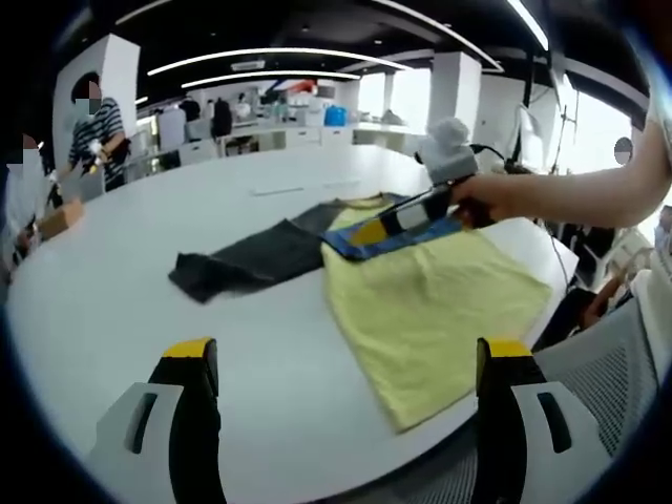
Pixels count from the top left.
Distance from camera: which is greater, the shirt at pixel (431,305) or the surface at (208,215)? surface at (208,215)
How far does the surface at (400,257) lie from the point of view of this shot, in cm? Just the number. 34.1
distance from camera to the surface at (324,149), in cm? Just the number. 103.3
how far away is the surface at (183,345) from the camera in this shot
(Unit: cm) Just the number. 7.6
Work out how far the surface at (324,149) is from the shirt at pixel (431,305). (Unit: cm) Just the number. 97.9
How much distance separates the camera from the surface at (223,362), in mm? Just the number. 180
